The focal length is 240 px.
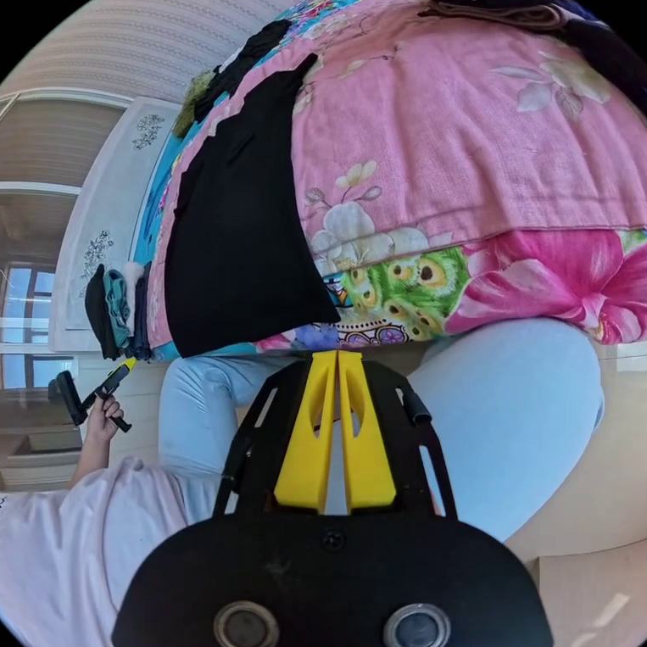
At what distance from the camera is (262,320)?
30.8cm

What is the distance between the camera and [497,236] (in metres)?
0.135

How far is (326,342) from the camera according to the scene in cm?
27.3

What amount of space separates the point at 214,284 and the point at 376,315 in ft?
0.874

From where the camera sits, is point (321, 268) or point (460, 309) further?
point (321, 268)

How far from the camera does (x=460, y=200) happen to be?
14.5 centimetres

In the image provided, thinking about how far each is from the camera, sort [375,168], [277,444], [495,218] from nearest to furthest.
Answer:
[277,444] < [495,218] < [375,168]

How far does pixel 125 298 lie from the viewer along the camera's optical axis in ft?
2.184

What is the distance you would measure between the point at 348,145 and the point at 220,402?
500mm

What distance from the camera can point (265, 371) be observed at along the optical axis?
2.056ft

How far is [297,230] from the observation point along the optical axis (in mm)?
241

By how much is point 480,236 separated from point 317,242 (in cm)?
14.4

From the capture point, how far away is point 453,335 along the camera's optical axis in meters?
0.182

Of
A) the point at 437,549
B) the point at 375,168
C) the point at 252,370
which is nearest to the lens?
the point at 437,549

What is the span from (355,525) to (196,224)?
1.727ft

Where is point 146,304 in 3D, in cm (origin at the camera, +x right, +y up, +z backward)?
(-63.8, 8.4, -72.7)

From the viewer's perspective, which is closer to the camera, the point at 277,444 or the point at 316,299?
the point at 277,444

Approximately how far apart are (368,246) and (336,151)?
4.60 inches

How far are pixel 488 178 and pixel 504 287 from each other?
77 mm

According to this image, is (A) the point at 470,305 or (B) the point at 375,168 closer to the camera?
(A) the point at 470,305

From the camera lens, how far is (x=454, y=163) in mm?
140

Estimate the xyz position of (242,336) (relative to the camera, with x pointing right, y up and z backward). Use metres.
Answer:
(-0.123, -0.017, -0.347)

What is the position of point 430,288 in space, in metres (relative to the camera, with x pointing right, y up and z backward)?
(0.083, 0.029, -0.174)
